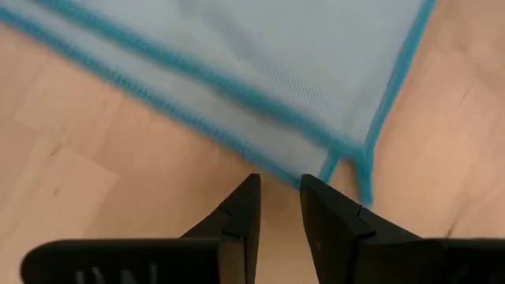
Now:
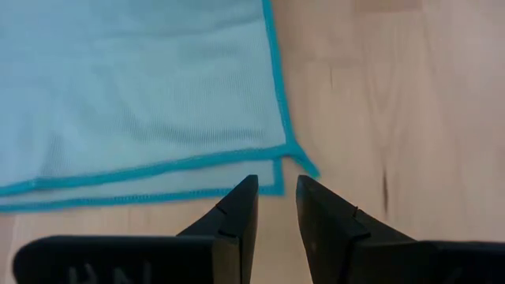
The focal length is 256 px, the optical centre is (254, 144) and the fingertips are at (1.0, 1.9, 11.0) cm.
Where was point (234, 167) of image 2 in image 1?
[281, 128]
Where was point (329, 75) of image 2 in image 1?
[463, 87]
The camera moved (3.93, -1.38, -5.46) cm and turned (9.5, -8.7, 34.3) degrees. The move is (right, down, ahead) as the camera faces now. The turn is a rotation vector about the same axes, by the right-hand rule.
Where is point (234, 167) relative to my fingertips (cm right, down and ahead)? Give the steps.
Match in image 1: (281, 128)
Lens distortion: small
With the camera's turn undone = (281, 128) rotated by (-9.5, 8.7, -34.3) degrees = (317, 144)
Disparity in x = 317 − 234 = 83 px
Pixels from centre = 317 − 254 = 63 px
Depth = (focal length × move right − pixels from centre × move ahead) ÷ disparity = (256 × 3.93 − 63 × (-5.46)) ÷ 83 = (1006.08 − (-343.98)) ÷ 83 = 1350.06 ÷ 83 = 16.3 cm
Right of the camera = (x − centre x) × depth ÷ focal length = (234 − 254) × 16.3 ÷ 256 = -1.3 cm
Down from the camera = (y − centre y) × depth ÷ focal length = (167 − 144) × 16.3 ÷ 256 = 1.5 cm
Offset = (right, down, depth) − fingertips = (-1.3, 1.5, 16.3) − (1.0, 1.9, 11.0) = (-2.3, -0.4, 5.3) cm
Between the fingers? no
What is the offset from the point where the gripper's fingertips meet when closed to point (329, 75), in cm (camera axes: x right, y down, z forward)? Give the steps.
Match in image 1: (463, 87)
Lens distortion: small
With the camera's turn undone = (463, 87) rotated by (-9.5, 8.7, -34.3) degrees = (453, -2)
Disparity in x = 453 − 329 = 124 px
Pixels from centre = 453 − 254 = 199 px
Depth = (focal length × move right − pixels from centre × move ahead) ÷ disparity = (256 × 3.93 − 199 × (-5.46)) ÷ 124 = (1006.08 − (-1086.54)) ÷ 124 = 2092.62 ÷ 124 = 16.9 cm
Right of the camera = (x − centre x) × depth ÷ focal length = (329 − 254) × 16.9 ÷ 256 = 5.0 cm
Down from the camera = (y − centre y) × depth ÷ focal length = (75 − 144) × 16.9 ÷ 256 = -4.6 cm
Offset = (right, down, depth) − fingertips = (5.0, -4.6, 16.9) − (1.0, 1.9, 11.0) = (4.0, -6.5, 5.9) cm
Between the fingers? no
